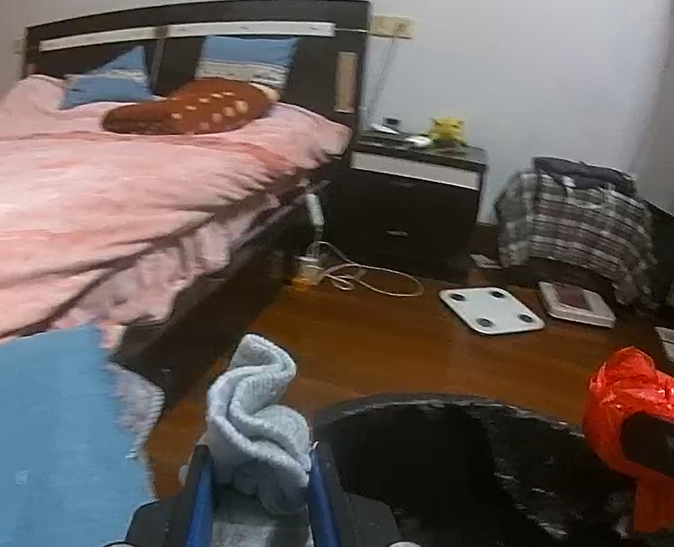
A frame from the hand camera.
Of the spot at (7,333) and the spot at (112,337), which one is farther from the camera?
A) the spot at (7,333)
B) the spot at (112,337)
Answer: B
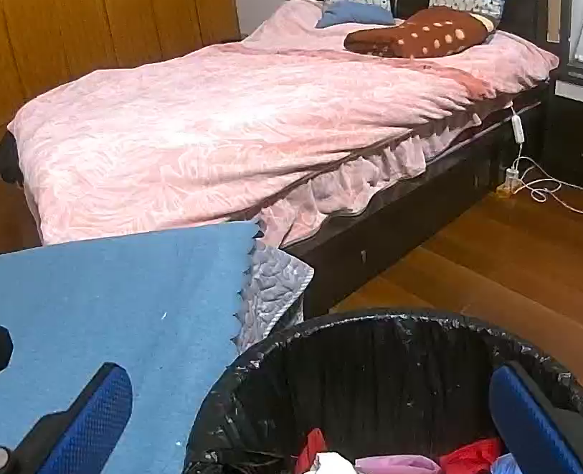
Of the spot at (317,106) and the spot at (528,24), which one is farther from the camera?
A) the spot at (528,24)
B) the spot at (317,106)
Answer: A
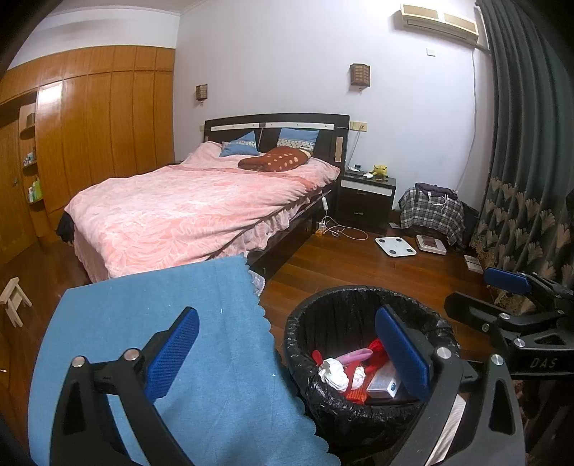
Of the spot at (153,143) and the spot at (399,201), which one is farther from the camera?
A) the spot at (153,143)
B) the spot at (399,201)
Answer: A
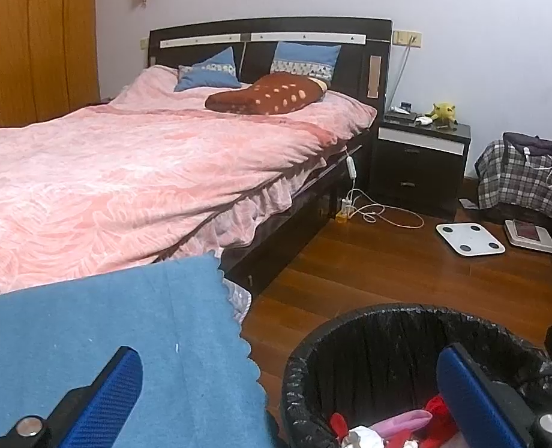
Of the spot at (112,42) and the spot at (166,415), which one is farther from the camera?
A) the spot at (166,415)
B) the spot at (112,42)
Answer: B
